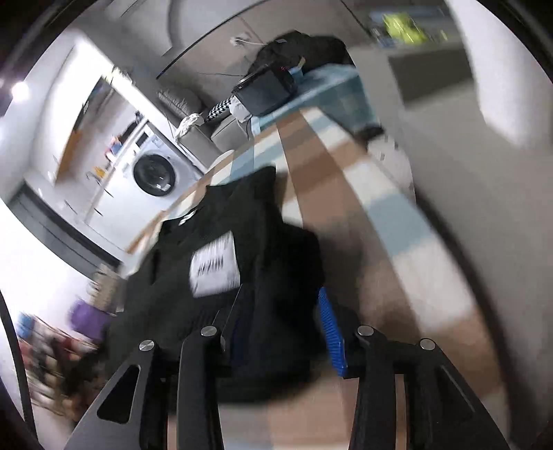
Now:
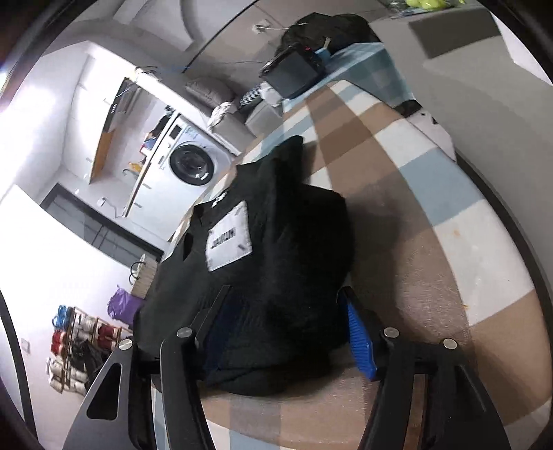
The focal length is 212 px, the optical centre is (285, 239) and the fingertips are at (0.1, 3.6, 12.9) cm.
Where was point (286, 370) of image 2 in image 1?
[272, 378]
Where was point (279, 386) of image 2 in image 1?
[266, 393]
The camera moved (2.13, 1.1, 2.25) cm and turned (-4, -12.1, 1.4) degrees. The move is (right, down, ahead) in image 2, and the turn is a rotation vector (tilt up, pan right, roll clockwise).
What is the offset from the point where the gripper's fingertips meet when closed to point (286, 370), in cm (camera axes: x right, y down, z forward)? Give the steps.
Match in image 1: (272, 378)
Lens distortion: significant, but it mostly cancels in the depth
Corrected for the turn = (272, 378) rotated by (4, 12.1, -1.4) degrees = (320, 359)
Parallax in x = 320 - 286 = 34 px
Pixels from centre = 320 - 285 = 35 px
Depth = (focal length * move right - pixels from centre * move ahead) / parallax = (212 * 2.13 - 35 * 2.25) / 34 = (451.56 - 78.75) / 34 = 372.81 / 34 = 11.0 cm
Right of the camera ~ 0.1 cm
Down from the camera ~ 7.8 cm
From the fingertips = (right, down, depth) - fingertips = (0.1, 7.8, 11.0) - (0.1, 3.6, 12.9) = (0.0, 4.2, -1.9) cm
Is that point where the fingertips would close? no
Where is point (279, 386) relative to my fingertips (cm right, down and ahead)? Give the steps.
Match in image 1: (266, 393)
Lens distortion: significant, but it mostly cancels in the depth
Corrected for the turn = (266, 393) rotated by (4, 12.1, -1.4) degrees = (314, 372)
Parallax in x = 314 - 279 = 35 px
Pixels from centre = 314 - 285 = 29 px
Depth = (focal length * move right - pixels from centre * move ahead) / parallax = (212 * 2.13 - 29 * 2.25) / 35 = (451.56 - 65.25) / 35 = 386.31 / 35 = 11.0 cm
Right of the camera ~ -0.3 cm
Down from the camera ~ 9.2 cm
From the fingertips = (right, down, depth) - fingertips = (-0.3, 9.2, 11.0) - (0.1, 3.6, 12.9) = (-0.4, 5.6, -1.9) cm
Is that point where the fingertips would close? no
